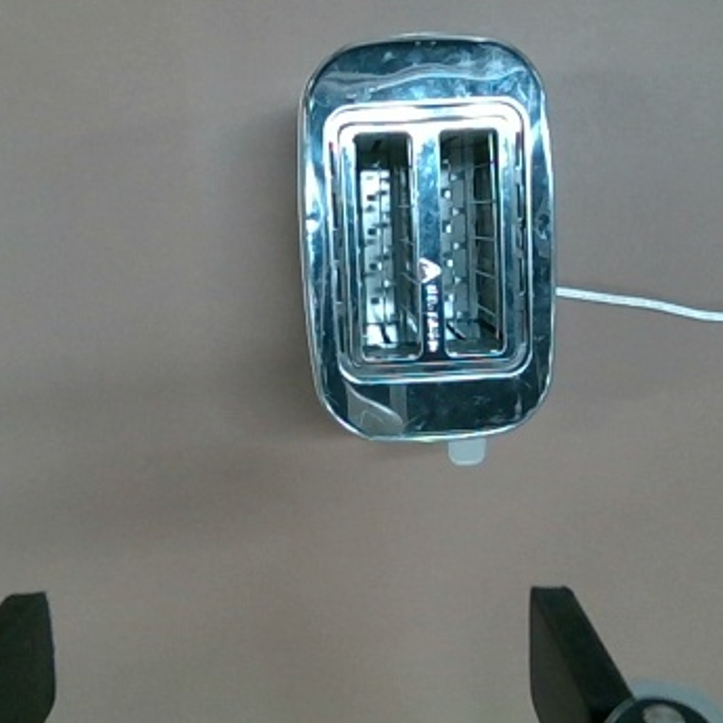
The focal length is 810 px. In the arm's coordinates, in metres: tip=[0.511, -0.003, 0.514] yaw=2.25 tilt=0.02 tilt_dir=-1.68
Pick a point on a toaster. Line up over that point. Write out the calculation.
Toaster: pixel (426, 174)
Going straight down, the gripper lands at: (330, 349)
Gap right in the picture ≈ 0.060 m
Gap up in the picture ≈ 0.107 m
Picture right, in the arm's axes = (cos(yaw), sin(yaw)) = (cos(2.25), sin(2.25)) = (-0.628, 0.778)
Picture up, in the arm's axes = (-sin(yaw), cos(yaw)) = (-0.778, -0.628)
Move = gap right × picture right + gap up × picture up = 0.060 × (-0.628, 0.778) + 0.107 × (-0.778, -0.628) = (-0.121, -0.021) m
Goal = tip + move = (0.511, -0.003) + (-0.121, -0.021) = (0.390, -0.024) m
Length of the move = √((-0.121)² + (-0.021)²) = 0.123 m
Lined up before the move (within 0.02 m)? 0.123 ≥ 0.02, so no
